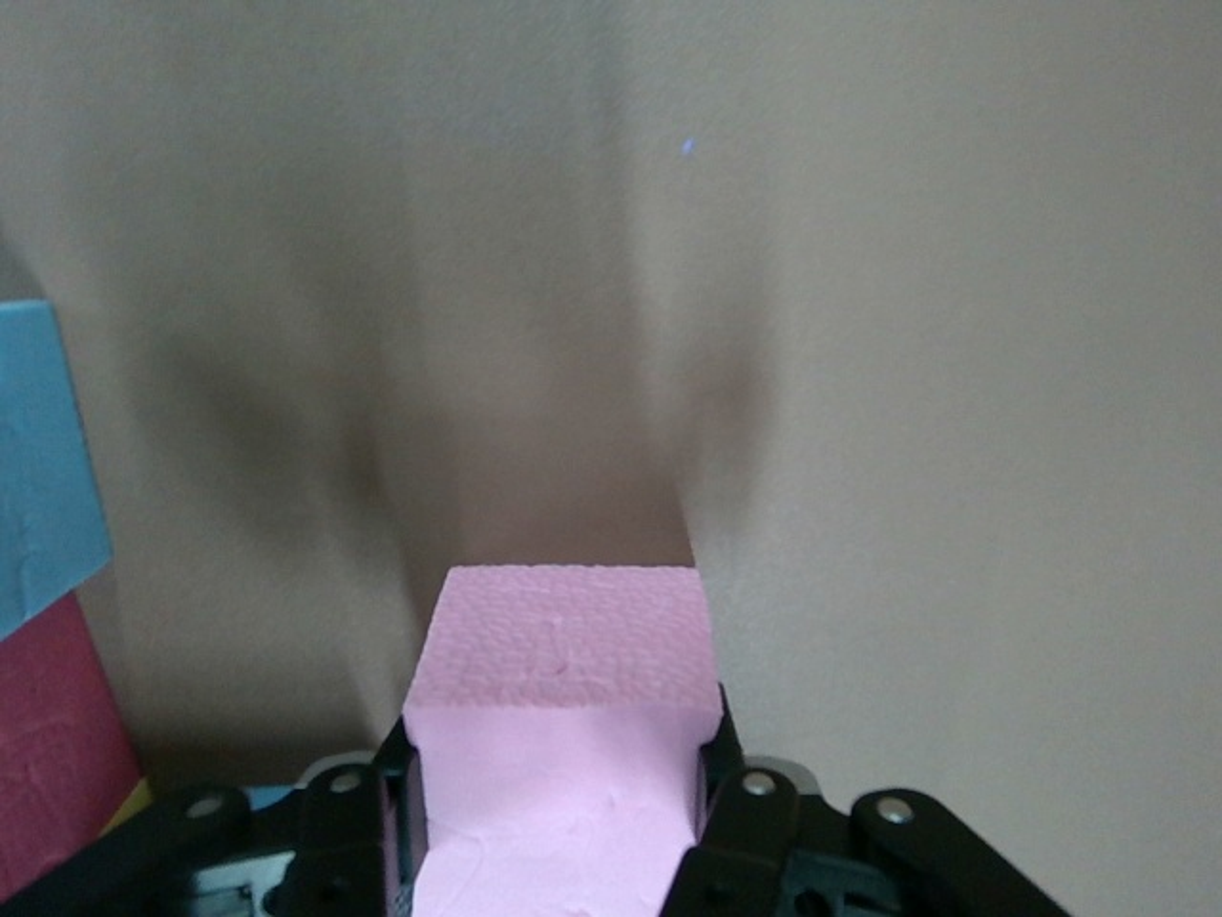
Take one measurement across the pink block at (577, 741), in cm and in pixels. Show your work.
True size ≈ 5.1 cm
Edge pixels: (413, 741), (707, 741)
Size in pixels = 707 − 413 = 294 px
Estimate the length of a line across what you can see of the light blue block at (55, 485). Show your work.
True size ≈ 5.7 cm
Edge pixels: (55, 323), (55, 598)
Size in pixels = 598 − 323 = 275 px
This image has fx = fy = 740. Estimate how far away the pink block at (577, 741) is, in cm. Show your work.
Depth = focal length × true size / size in pixels = 740 × 5.1 / 294 = 12.8 cm
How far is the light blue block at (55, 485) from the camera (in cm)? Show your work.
Depth = focal length × true size / size in pixels = 740 × 5.7 / 275 = 15.3 cm
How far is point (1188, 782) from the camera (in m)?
0.211
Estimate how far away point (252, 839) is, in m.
0.108
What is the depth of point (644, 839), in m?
0.137
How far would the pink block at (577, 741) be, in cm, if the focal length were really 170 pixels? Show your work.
Depth = focal length × true size / size in pixels = 170 × 5.1 / 294 = 2.9 cm
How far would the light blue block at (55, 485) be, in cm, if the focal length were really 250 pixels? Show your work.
Depth = focal length × true size / size in pixels = 250 × 5.7 / 275 = 5.2 cm
